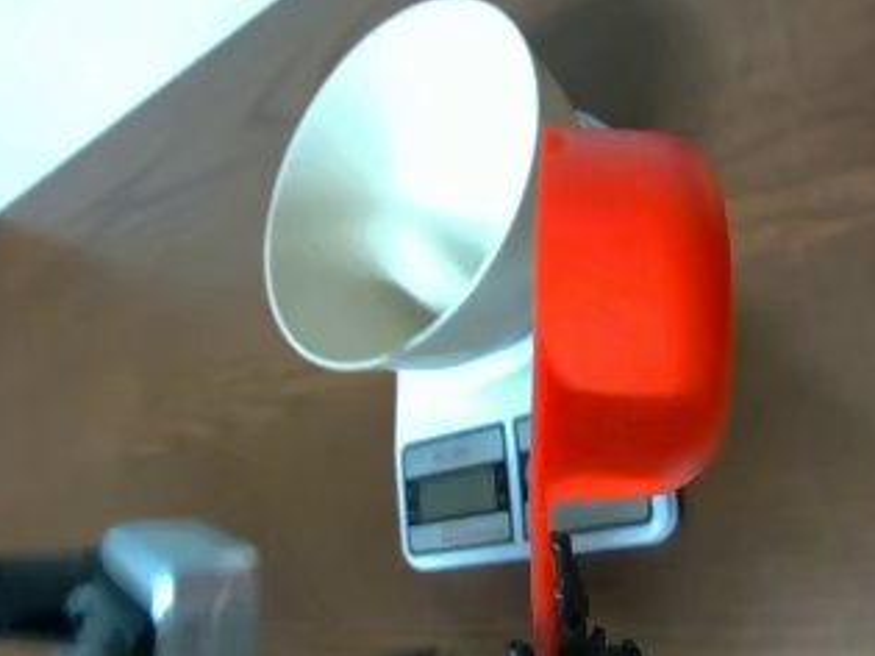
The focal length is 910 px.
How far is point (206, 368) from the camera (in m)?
0.639
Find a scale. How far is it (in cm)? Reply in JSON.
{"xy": [465, 404], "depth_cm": 43.8}
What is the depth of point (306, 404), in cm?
55.4
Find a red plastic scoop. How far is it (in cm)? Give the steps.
Position in the image: (631, 212)
Edges: (532, 443), (716, 448)
Span in the image = √((716 − 532)² + (448 − 443)²) = 184 px
Physical span ≈ 2.1 cm
Depth = focal length × physical span / span in the image = 910 × 2.1 / 184 = 10.4 cm
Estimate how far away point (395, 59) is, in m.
0.422
